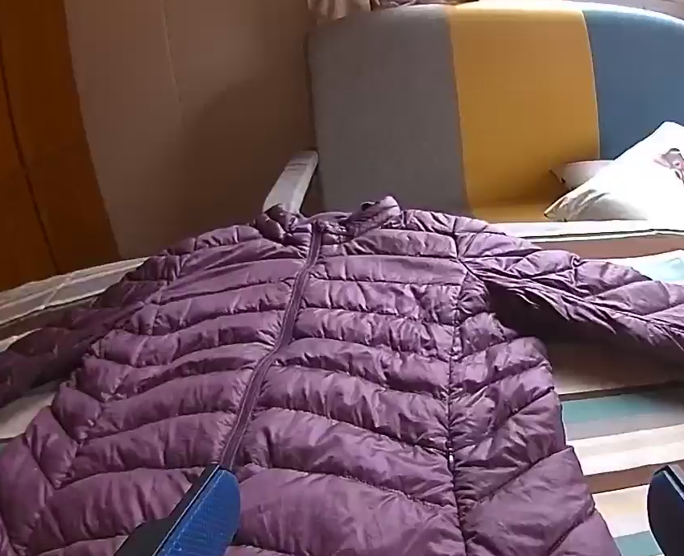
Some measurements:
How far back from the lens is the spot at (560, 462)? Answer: around 0.222 m
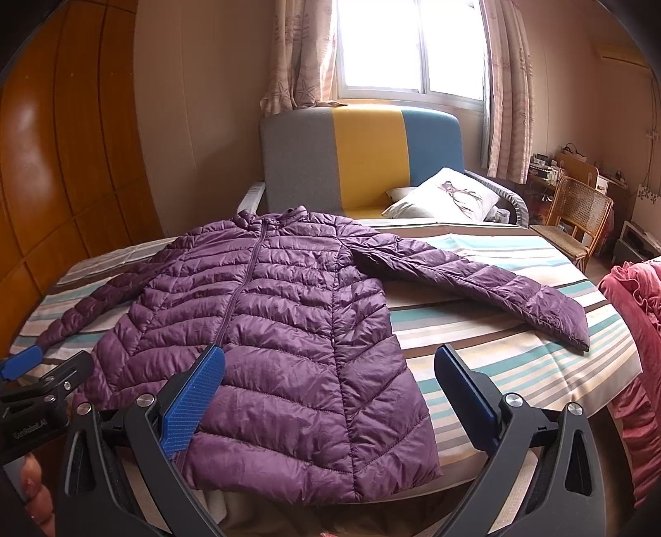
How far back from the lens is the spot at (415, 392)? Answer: around 0.194 m
